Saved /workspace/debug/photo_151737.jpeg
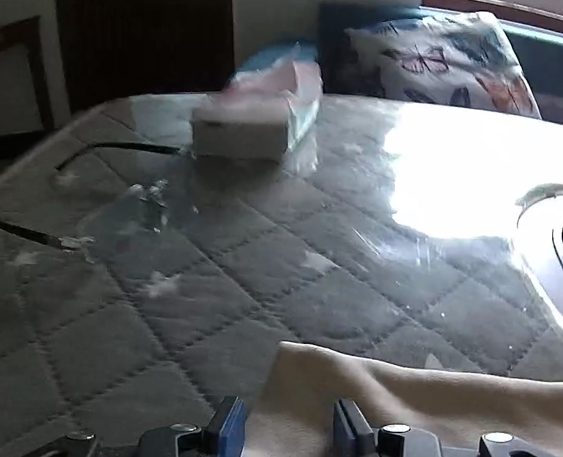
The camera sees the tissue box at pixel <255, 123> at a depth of 0.38 m.
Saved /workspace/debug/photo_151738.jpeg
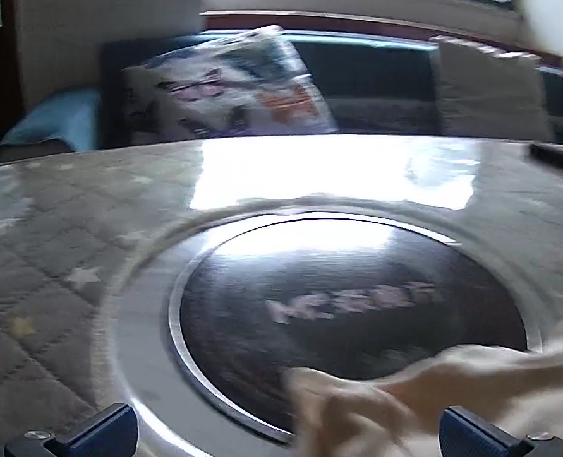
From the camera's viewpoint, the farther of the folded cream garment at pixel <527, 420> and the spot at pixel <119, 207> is the spot at pixel <119, 207>.
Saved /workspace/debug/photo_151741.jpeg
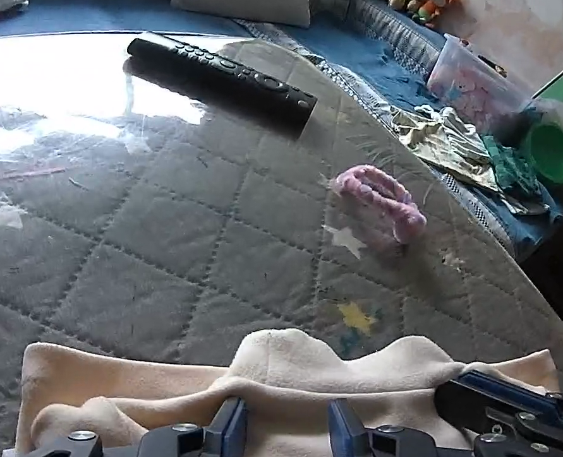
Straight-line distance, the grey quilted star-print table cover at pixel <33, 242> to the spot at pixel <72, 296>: 0.04 m.
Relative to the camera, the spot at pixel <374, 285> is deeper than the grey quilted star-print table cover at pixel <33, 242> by 0.07 m.
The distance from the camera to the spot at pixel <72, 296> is 0.19 m.
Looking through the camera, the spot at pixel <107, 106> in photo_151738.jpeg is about 1.63 m away.
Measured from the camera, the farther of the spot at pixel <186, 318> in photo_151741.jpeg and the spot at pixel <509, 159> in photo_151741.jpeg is the spot at pixel <509, 159> in photo_151741.jpeg.
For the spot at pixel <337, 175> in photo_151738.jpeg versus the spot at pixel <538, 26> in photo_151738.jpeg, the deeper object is the spot at pixel <538, 26> in photo_151738.jpeg.
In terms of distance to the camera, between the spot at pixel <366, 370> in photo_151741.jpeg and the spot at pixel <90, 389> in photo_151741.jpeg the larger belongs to the spot at pixel <366, 370> in photo_151741.jpeg.
